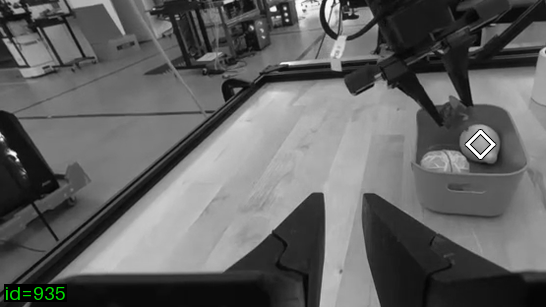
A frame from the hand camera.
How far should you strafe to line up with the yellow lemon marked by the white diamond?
18.0 centimeters right.
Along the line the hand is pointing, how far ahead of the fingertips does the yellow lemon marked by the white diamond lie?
25.5 centimeters.
